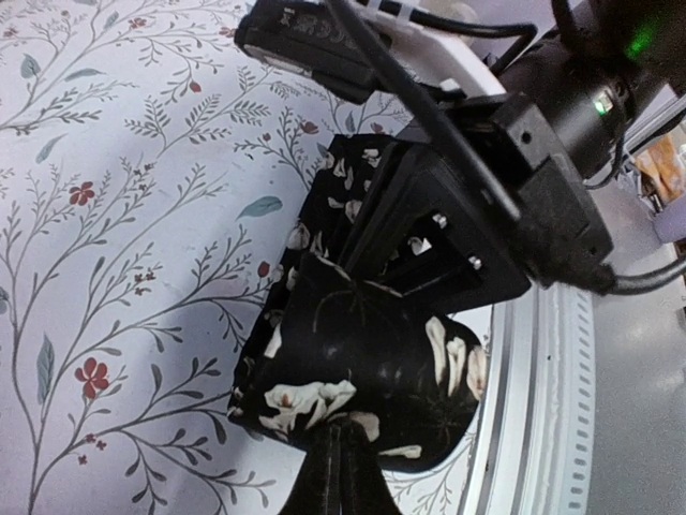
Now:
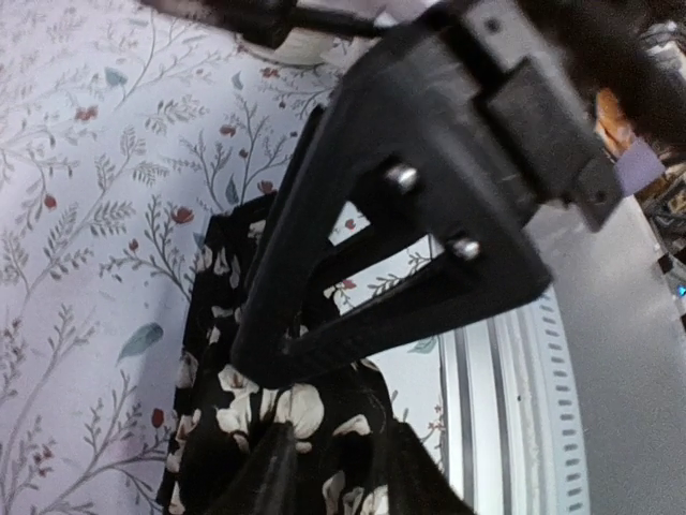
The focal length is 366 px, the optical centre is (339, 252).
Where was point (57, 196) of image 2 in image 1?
[202, 85]
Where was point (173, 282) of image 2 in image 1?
[296, 172]
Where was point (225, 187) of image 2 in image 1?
[345, 118]
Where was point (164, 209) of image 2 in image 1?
[295, 119]
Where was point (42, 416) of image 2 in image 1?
[155, 244]
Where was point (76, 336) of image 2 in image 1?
[205, 189]
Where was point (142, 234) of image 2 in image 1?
[274, 131]
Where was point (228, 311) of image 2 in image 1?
[341, 204]
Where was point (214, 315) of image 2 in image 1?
[329, 204]
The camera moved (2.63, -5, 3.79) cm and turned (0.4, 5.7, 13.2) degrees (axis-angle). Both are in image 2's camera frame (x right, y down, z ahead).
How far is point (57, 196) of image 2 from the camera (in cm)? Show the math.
In image 1: (202, 85)
Lens distortion: too large to triangulate
Estimated depth ~ 16.1 cm
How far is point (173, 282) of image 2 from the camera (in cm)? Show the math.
In image 1: (296, 172)
Lens distortion: too large to triangulate
Estimated depth ~ 16.6 cm
